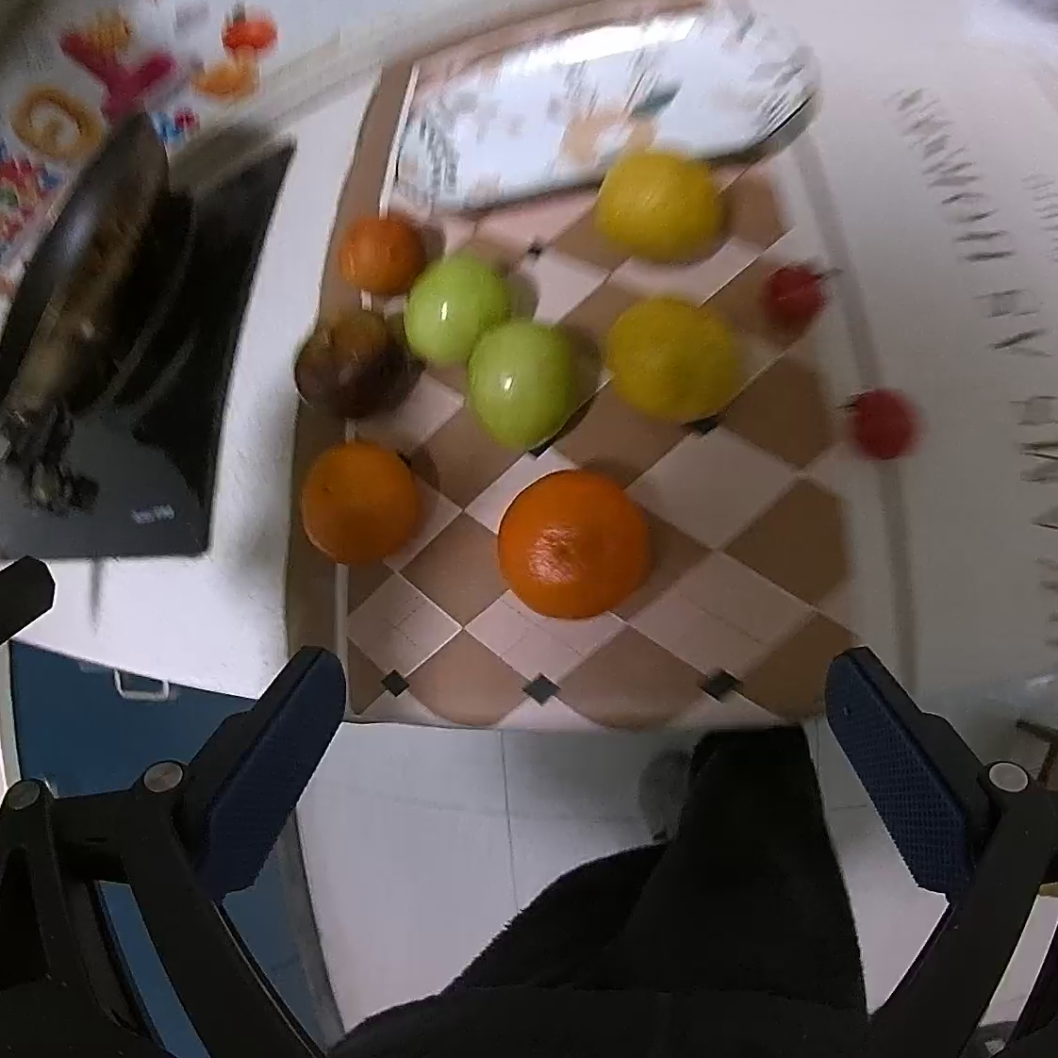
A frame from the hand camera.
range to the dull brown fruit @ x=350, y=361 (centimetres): 28.3
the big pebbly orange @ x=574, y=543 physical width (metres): 0.064
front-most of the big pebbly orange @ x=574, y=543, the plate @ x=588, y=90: big pebbly orange
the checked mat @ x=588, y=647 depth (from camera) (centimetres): 26.3
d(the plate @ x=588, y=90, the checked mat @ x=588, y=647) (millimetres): 364
